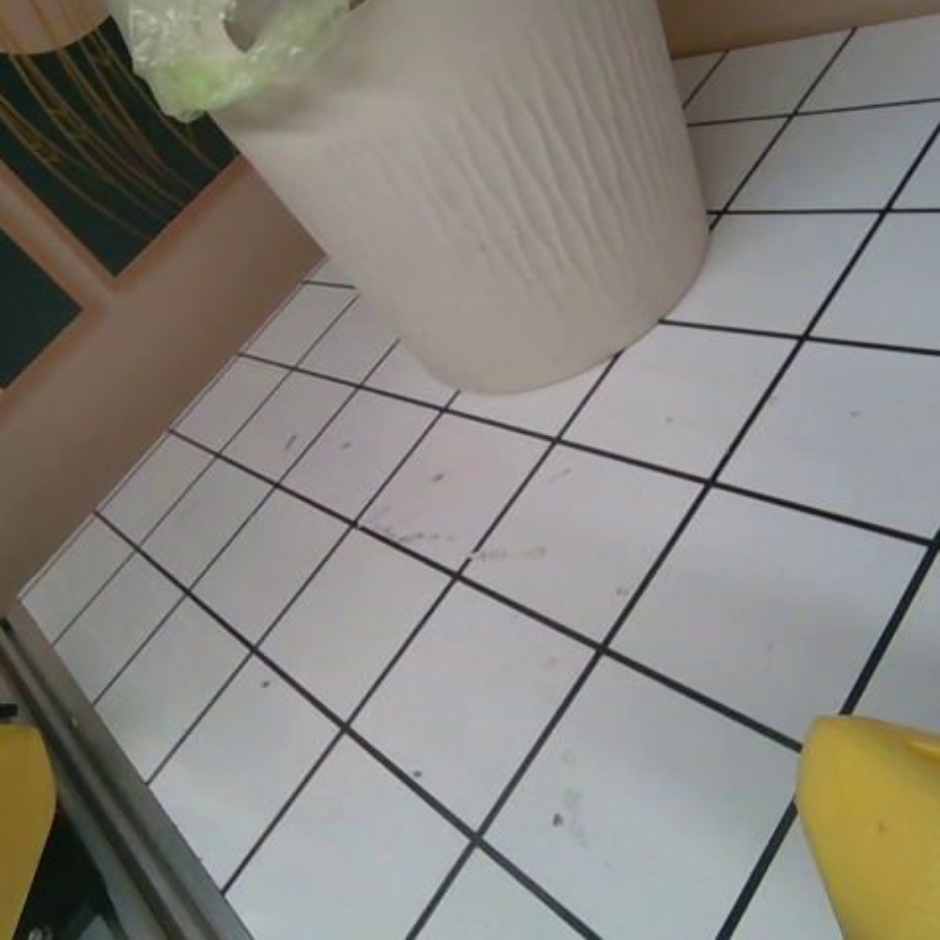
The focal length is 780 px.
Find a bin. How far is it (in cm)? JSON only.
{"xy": [505, 192], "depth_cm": 38.7}
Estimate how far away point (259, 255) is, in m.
0.829
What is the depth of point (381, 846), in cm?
35.2
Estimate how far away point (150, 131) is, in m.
0.737
